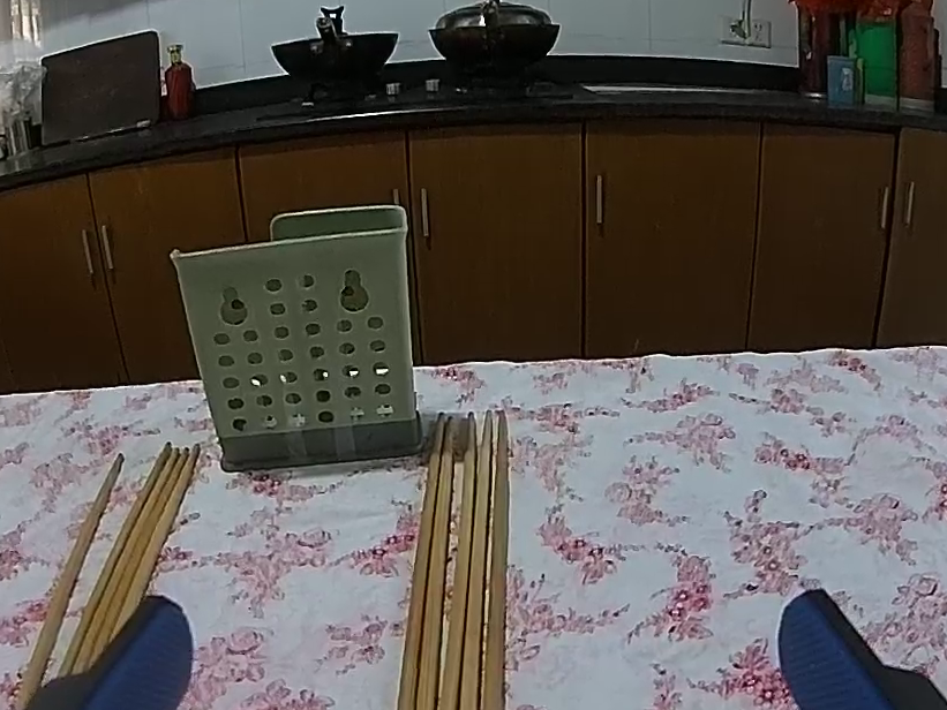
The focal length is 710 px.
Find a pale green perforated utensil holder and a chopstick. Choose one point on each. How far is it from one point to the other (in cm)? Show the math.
Pale green perforated utensil holder: at (298, 323), depth ≈ 38.2 cm
Chopstick: at (87, 530), depth ≈ 36.2 cm
Gap in the image plane ≈ 17.5 cm
Depth gap = 38.2 − 36.2 = 2.0 cm
Total distance = √(gap in the image plane² + depth gap²) = √(17.5² + 2.0²) = 17.6 cm
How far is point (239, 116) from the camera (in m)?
1.57
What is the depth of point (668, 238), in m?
1.53
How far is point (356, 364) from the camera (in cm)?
40.2
